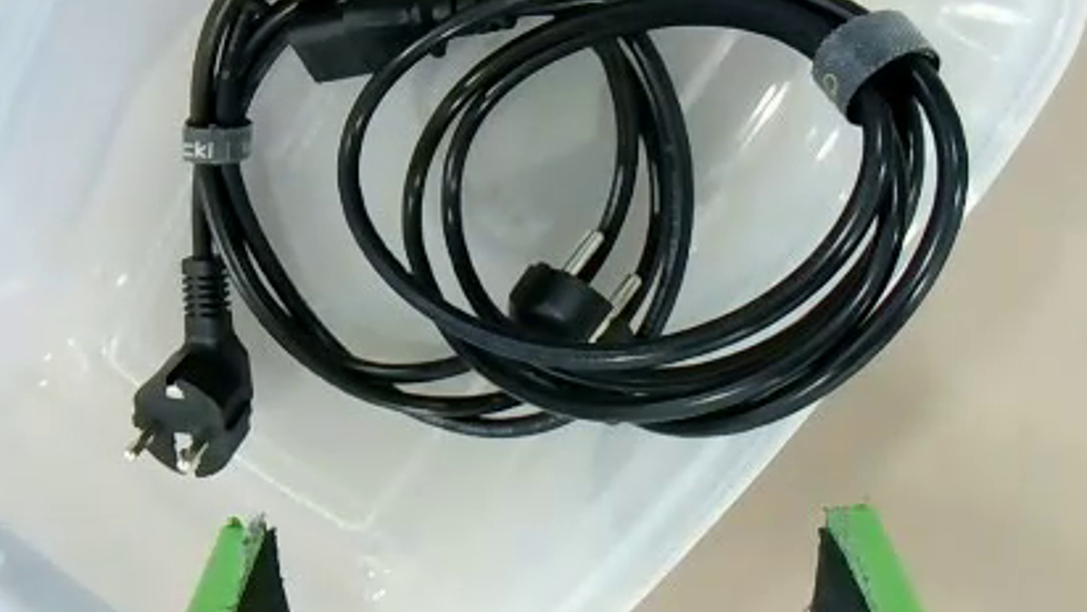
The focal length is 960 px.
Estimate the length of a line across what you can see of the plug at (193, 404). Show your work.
Actual span ≈ 6.1 cm
Opposite edges: (174, 468), (229, 286)
Span in pixels = √((229 − 174)² + (468 − 286)²) = 190 px
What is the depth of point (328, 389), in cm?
31.7
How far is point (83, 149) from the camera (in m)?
0.28
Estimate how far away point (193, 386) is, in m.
0.28
